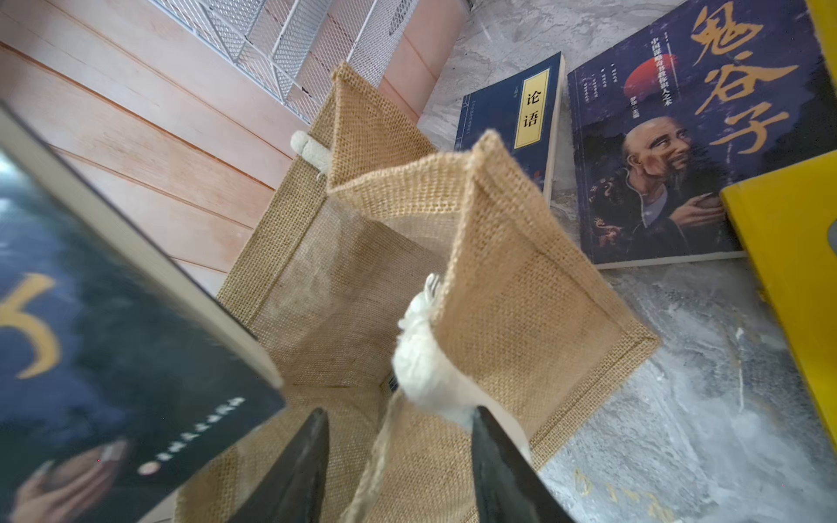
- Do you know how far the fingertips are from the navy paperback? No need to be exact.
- Approximately 36 centimetres.
